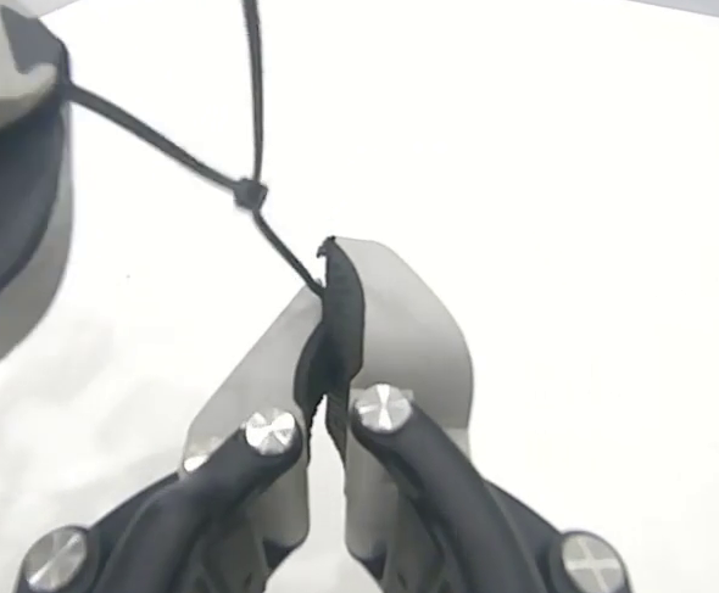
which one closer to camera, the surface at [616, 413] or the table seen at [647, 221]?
The surface at [616, 413] is closer to the camera.
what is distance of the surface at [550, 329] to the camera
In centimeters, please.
Somewhere near 23.2 centimeters.
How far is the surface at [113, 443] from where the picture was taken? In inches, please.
The depth is 8.3 inches.
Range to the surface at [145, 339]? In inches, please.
I'd say 9.6 inches.
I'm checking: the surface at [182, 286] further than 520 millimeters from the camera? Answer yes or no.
No
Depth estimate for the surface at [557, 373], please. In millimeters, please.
Depth: 219 millimeters.
